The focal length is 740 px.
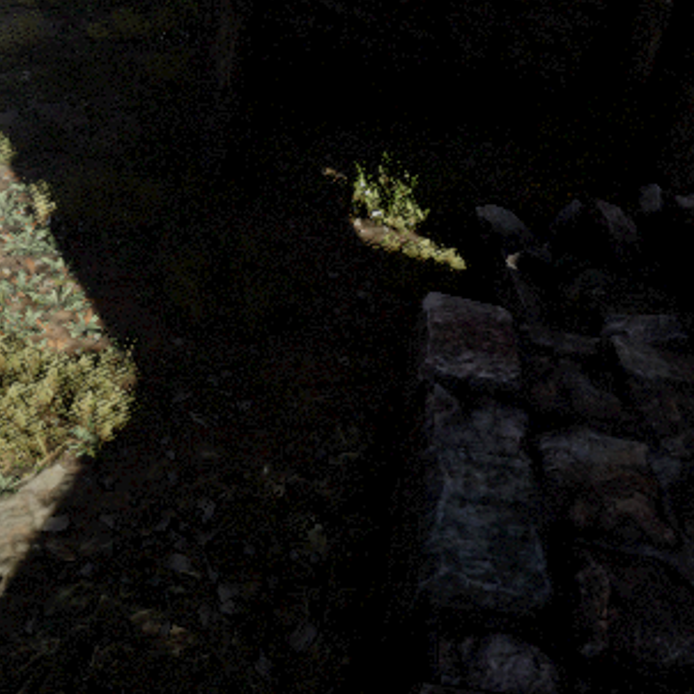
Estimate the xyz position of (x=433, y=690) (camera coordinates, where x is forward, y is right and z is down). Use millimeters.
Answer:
(2192, 278, 1092)

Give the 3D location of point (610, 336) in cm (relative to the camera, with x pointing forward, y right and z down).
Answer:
(456, 168, -4)

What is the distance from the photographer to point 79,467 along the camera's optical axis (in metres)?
4.46

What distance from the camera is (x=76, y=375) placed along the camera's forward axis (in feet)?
15.3

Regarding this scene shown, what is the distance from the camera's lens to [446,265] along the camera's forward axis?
6.15 meters

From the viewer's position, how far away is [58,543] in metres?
4.01

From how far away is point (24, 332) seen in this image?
5379 millimetres

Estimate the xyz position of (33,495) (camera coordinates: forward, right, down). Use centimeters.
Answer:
(427, -176, 88)

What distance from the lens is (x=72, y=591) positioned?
3.77m

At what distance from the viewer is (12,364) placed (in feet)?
16.1

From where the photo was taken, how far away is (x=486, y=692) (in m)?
2.23

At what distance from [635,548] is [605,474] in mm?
455

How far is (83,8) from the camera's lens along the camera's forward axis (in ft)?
36.8

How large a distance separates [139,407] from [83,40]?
7411mm

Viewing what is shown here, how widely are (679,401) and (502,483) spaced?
161 cm
